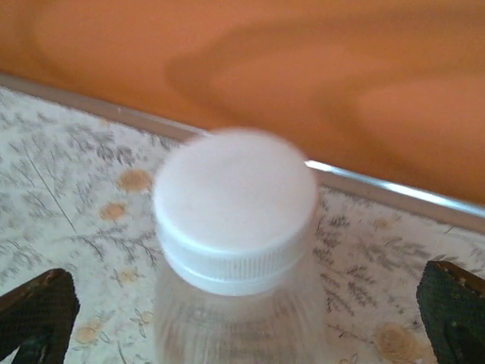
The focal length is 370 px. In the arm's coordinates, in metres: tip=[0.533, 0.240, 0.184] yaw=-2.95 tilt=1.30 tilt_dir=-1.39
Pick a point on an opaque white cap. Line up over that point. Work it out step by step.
Opaque white cap: at (235, 204)
Where the gripper would land: (248, 282)
Offset right in the picture ~ -0.003 m
Offset up in the picture ~ 0.003 m
Picture right, in the arm's axes = (cos(yaw), sin(yaw)) = (cos(-2.95), sin(-2.95)) = (-0.982, -0.190)
Picture up, in the arm's axes = (-sin(yaw), cos(yaw)) = (0.190, -0.982)
Move = offset right * picture right + offset up * picture up = -0.003 * (-0.982, -0.190) + 0.003 * (0.190, -0.982) = (0.004, -0.002) m
Target = tip + move = (0.533, 0.240) + (0.004, -0.002) = (0.537, 0.238) m
Distance to move = sqrt(0.004**2 + (-0.002)**2) = 0.004 m
Lined up before moving (within 0.02 m)? 0.004 < 0.02, so yes
